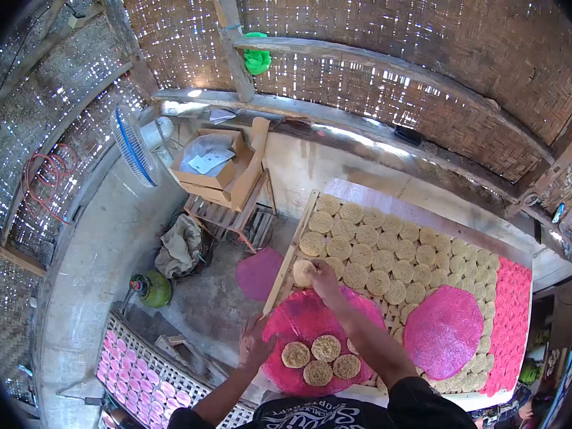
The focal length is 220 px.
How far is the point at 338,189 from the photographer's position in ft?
2.602

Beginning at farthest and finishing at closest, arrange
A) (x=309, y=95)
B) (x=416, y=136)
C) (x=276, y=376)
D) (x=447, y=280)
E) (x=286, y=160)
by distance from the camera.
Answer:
(x=286, y=160) → (x=309, y=95) → (x=416, y=136) → (x=447, y=280) → (x=276, y=376)

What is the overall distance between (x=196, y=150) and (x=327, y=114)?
60.1 centimetres

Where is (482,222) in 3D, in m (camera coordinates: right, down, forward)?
(0.884, 0.040, 0.691)

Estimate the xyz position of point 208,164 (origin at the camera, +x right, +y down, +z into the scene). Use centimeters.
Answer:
(-33.8, -21.7, 89.9)

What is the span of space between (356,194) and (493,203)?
2.162 feet

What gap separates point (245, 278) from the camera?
4.252 feet

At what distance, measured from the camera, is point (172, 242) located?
128.7 centimetres

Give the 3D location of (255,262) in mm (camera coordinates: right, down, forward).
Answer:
(-192, 296, 1333)

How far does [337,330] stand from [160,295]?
1.098m

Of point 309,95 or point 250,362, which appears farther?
point 309,95

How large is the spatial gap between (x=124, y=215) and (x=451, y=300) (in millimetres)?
1612

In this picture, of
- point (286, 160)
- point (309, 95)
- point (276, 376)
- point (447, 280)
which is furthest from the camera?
point (286, 160)

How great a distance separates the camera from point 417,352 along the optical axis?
0.476 metres

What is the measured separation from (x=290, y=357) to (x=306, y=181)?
2.666 ft

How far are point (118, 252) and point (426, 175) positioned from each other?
65.30 inches

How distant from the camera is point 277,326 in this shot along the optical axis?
562 millimetres

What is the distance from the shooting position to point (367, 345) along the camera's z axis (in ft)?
1.215

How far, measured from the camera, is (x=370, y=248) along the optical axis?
2.186ft

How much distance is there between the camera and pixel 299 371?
0.490 meters

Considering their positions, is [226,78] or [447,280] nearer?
[447,280]

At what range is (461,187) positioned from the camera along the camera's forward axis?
69.1 cm

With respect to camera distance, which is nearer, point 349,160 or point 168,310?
point 349,160
